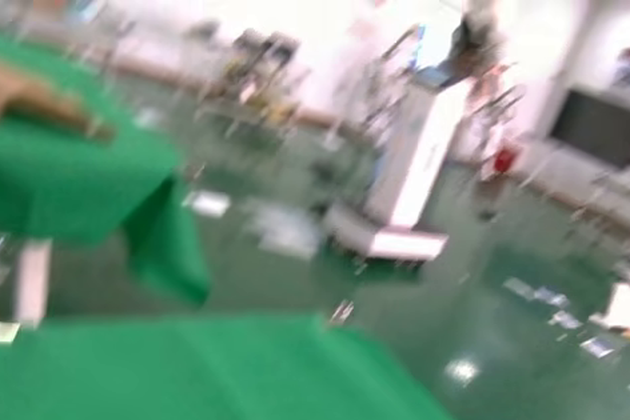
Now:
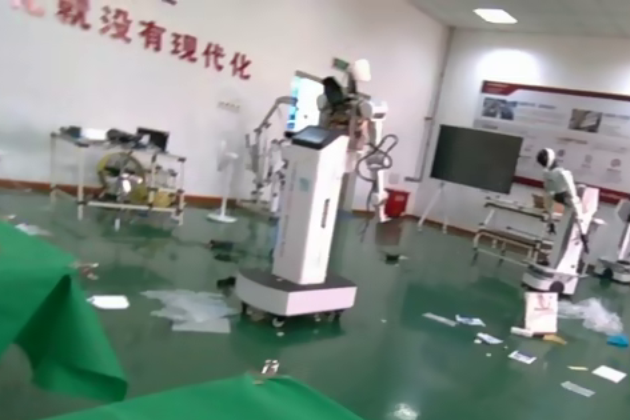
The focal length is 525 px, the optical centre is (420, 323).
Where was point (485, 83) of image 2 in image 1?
[628, 49]
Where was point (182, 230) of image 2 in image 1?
[287, 148]
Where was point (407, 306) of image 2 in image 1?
[490, 268]
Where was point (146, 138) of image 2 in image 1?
[276, 44]
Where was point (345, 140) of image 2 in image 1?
[464, 88]
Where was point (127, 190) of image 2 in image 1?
[244, 99]
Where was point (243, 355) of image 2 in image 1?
[320, 284]
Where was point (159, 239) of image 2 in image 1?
[265, 153]
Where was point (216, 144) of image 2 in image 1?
[339, 66]
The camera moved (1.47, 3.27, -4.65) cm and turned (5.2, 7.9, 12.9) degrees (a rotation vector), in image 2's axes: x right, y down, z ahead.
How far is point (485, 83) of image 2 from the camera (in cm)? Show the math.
Same point in image 1: (628, 49)
Lens distortion: small
Without the rotation = (628, 49) rotated by (-5.2, -7.9, -12.9) degrees = (487, 87)
Disparity in y = 87 − 83 = 4 px, too small to triangulate
Depth ≈ 692.8 cm
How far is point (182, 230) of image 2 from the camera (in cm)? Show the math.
Same point in image 1: (287, 148)
Lens distortion: small
Without the rotation = (287, 148) rotated by (-5.2, -7.9, -12.9) degrees = (179, 235)
Disparity in y = 235 − 230 = 5 px, too small to triangulate
Depth ≈ 471.7 cm
